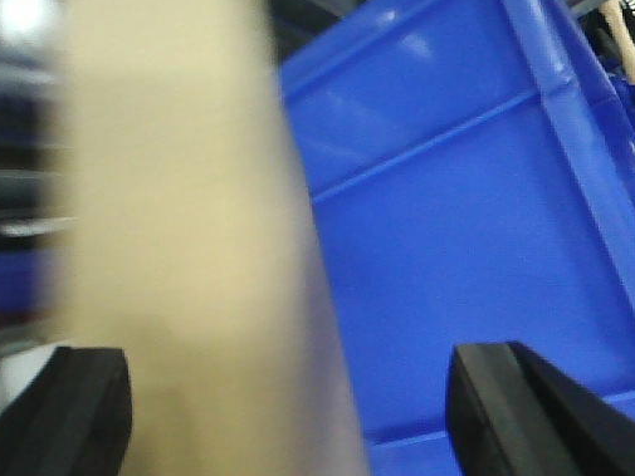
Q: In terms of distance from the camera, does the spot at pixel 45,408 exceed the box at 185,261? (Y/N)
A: N
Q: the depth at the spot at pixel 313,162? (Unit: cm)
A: 33.5 centimetres
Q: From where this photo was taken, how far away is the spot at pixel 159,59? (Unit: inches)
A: 7.9 inches
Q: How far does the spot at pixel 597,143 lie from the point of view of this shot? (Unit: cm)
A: 25.2 centimetres
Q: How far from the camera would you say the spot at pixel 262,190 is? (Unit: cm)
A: 18.3 centimetres
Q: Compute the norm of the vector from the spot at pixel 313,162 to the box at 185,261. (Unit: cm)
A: 17.2 centimetres
